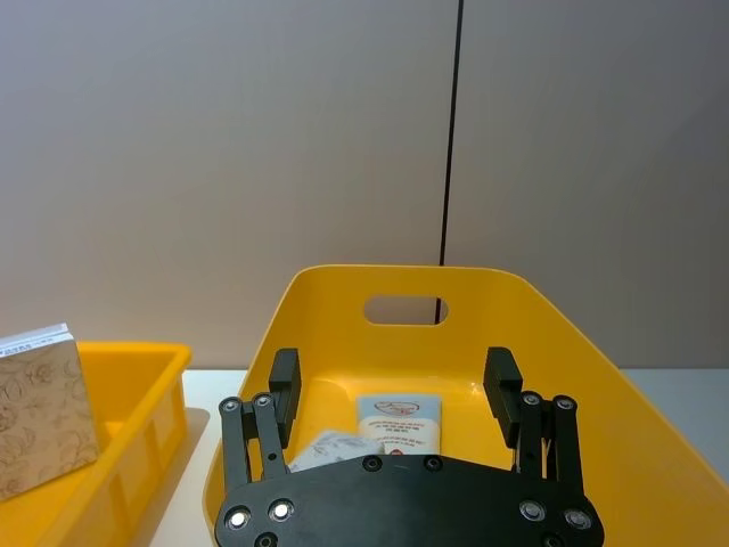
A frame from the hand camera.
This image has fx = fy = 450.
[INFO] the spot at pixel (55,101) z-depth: 15 inches
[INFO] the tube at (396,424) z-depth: 14 inches
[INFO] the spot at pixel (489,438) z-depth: 15 inches
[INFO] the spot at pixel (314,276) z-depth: 16 inches
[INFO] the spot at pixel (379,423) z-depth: 14 inches
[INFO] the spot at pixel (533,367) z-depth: 14 inches
